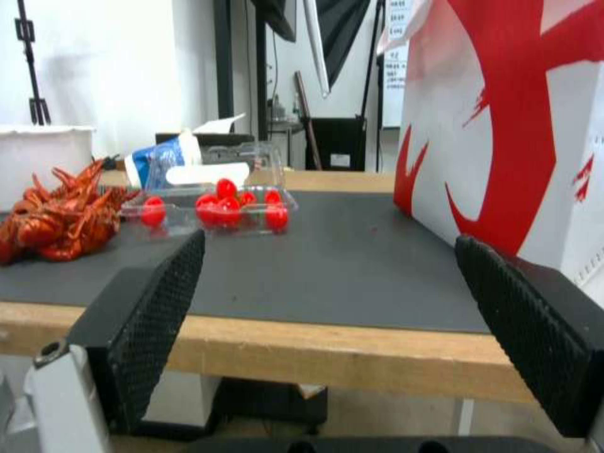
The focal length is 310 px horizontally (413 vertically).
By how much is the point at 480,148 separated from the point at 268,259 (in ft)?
0.70

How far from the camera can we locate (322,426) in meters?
1.15

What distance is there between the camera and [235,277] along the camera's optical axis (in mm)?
284

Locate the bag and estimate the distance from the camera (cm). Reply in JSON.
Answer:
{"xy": [503, 126], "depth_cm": 24.4}

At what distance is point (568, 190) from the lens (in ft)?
0.66

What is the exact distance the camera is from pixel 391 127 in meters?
2.50

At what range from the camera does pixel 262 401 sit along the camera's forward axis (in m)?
1.18

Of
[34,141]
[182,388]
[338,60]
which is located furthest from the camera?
[338,60]

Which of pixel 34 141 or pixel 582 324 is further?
pixel 34 141

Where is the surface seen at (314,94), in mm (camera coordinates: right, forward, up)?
(113, 2678, 869)

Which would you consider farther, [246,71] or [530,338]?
[246,71]

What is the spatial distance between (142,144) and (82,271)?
2.093 feet

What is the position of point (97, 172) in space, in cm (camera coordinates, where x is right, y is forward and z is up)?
(-34.5, 51.4, 6.9)

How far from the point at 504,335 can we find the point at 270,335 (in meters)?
0.15

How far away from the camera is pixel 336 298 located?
253 mm

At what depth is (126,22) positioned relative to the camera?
795mm

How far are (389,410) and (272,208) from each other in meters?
1.11

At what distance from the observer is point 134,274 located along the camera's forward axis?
0.293 feet
